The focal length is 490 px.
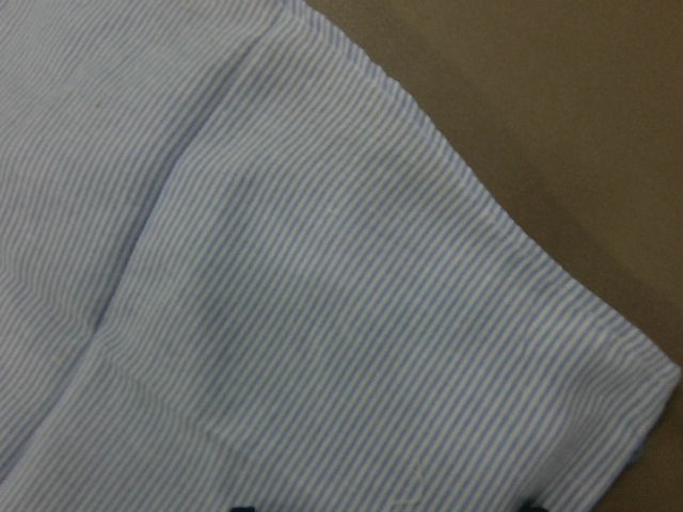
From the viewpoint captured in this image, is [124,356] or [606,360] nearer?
[606,360]

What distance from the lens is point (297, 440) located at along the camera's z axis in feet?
0.474

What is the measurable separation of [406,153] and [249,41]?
0.065 m

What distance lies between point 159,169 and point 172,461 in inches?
3.61

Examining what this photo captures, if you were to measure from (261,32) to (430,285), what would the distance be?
99 mm

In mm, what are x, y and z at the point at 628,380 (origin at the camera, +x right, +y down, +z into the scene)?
(77, 34, 134)

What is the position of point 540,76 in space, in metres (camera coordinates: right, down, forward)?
(0.062, -0.056, 0.155)

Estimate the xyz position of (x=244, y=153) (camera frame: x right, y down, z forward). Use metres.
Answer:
(-0.031, -0.032, 0.158)

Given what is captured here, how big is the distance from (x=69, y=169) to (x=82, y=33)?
5.0 cm

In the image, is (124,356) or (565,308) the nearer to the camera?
(565,308)

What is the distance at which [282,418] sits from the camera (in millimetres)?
147

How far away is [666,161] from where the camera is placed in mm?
144

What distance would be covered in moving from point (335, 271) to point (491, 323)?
0.047m

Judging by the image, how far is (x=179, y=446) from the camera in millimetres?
149

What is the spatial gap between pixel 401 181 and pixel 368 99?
0.029 meters

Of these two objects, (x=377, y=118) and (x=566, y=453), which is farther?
(x=377, y=118)

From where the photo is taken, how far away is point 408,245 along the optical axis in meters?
0.146

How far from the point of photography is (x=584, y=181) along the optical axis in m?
0.148

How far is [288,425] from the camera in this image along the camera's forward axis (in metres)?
0.146

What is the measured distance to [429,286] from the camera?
0.470ft

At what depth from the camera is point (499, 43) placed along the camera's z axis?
0.523ft
